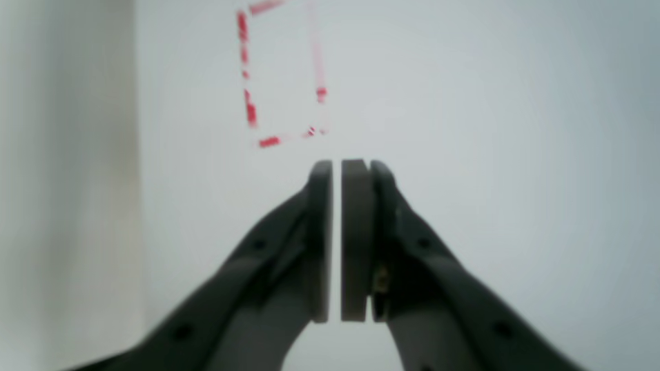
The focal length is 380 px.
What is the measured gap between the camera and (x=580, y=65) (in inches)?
10.31

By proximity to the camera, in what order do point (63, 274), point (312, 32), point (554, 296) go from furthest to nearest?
point (63, 274), point (312, 32), point (554, 296)

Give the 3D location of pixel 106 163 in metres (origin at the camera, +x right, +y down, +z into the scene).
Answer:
(-0.329, -0.032, 0.571)

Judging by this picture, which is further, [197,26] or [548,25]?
[197,26]

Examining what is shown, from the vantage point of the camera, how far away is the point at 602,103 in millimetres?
253

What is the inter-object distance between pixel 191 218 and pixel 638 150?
0.387 m

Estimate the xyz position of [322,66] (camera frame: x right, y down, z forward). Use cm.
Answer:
(-0.7, -10.9, 35.4)

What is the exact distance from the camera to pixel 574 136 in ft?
0.845

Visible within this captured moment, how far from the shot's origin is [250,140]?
14.87 inches

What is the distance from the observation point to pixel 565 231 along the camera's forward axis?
25.4 cm

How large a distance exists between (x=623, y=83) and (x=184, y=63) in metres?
0.406

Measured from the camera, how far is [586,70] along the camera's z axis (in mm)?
260

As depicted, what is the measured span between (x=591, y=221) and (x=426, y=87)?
15.7cm

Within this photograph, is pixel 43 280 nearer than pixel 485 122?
No

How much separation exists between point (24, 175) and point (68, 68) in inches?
6.79

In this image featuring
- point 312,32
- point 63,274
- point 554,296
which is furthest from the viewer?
point 63,274

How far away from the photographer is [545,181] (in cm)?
26.2

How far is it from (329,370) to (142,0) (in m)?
0.470

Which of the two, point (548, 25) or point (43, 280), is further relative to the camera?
point (43, 280)

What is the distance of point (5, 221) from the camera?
0.473 metres

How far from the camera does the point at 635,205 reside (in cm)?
23.8

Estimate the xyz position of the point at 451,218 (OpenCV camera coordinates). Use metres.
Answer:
(0.094, 0.026, 0.287)

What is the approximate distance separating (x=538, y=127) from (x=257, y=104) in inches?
9.91
